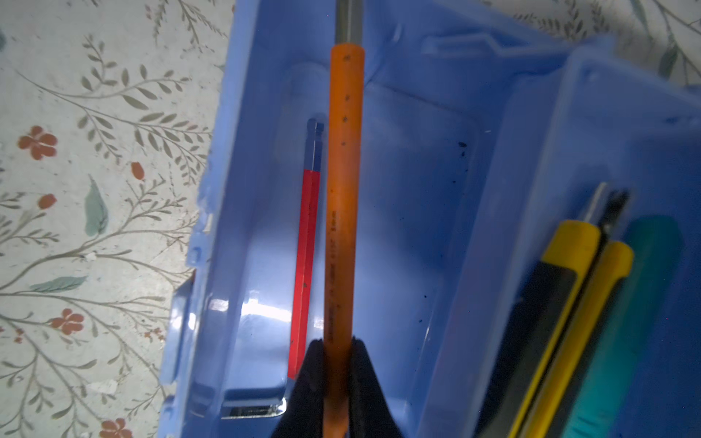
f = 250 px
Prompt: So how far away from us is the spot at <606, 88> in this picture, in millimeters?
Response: 80 mm.

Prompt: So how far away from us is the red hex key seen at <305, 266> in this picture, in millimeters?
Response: 152 mm.

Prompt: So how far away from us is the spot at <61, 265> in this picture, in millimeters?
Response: 141 mm.

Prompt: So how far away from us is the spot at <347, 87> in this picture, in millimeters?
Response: 70 mm.

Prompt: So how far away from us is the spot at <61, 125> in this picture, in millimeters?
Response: 133 mm.

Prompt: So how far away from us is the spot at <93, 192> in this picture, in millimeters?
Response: 139 mm.

